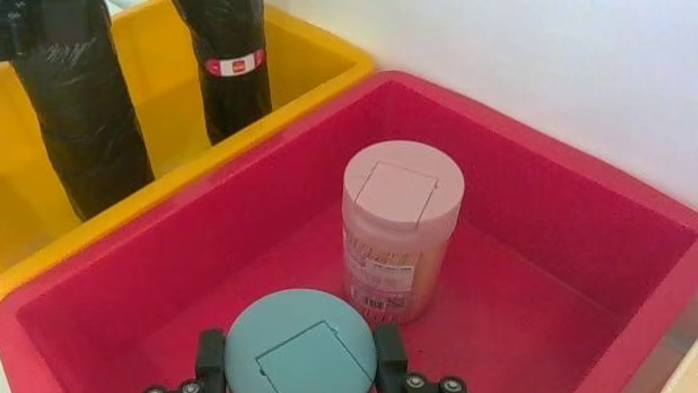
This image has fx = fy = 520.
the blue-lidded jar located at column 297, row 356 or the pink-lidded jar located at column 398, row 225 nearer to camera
blue-lidded jar
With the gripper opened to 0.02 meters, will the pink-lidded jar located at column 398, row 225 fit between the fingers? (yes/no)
no
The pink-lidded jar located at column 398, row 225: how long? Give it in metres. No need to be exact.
0.09
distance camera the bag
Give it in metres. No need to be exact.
0.23
